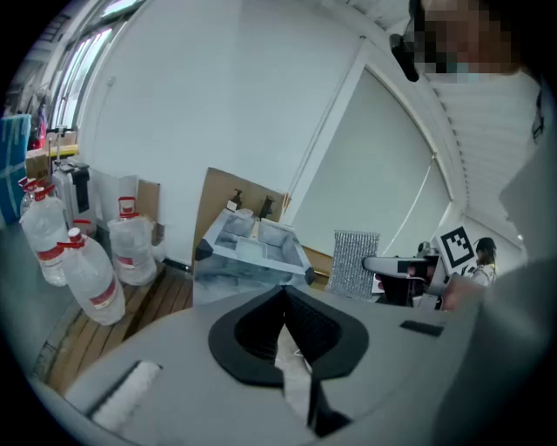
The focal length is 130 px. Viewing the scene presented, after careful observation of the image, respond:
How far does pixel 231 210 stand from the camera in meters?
0.799

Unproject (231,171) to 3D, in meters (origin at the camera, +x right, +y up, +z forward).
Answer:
(-0.327, 0.344, 0.820)

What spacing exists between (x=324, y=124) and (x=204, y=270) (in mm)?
1109

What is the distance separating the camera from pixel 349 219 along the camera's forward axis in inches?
54.79

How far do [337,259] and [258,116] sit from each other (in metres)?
0.927

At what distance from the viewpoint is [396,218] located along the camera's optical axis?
1.533m

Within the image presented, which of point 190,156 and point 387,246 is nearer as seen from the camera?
point 190,156

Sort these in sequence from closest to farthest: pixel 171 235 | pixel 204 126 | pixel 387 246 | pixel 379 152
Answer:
pixel 204 126 → pixel 171 235 → pixel 379 152 → pixel 387 246

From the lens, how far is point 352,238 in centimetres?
23.5

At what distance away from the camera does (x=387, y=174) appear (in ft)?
4.047

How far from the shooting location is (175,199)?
81.9 cm

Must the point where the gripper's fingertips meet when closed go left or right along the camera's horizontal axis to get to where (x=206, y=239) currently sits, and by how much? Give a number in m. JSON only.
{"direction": "left", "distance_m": 0.290}

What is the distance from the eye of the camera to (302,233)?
1.357m

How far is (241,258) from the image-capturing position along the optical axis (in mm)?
470

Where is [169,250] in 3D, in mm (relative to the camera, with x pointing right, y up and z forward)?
(-994, -254, 966)

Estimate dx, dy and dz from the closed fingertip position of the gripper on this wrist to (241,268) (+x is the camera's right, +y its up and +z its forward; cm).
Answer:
(-15.4, -12.4, 36.5)

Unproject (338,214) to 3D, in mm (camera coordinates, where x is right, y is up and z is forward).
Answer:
(637, 82, 1340)

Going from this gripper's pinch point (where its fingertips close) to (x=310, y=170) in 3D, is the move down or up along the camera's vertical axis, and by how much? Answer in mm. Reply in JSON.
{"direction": "up", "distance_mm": 422}

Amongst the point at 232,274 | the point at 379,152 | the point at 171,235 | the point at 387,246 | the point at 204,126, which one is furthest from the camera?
the point at 387,246

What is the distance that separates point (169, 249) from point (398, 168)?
2612 millimetres

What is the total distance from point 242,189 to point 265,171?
19.8 centimetres

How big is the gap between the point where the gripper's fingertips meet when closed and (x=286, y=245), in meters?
0.759

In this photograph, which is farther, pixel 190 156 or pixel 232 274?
pixel 190 156

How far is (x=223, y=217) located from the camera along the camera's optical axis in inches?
27.20

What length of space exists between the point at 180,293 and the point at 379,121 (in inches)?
95.24

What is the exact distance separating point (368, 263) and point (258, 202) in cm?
80.3
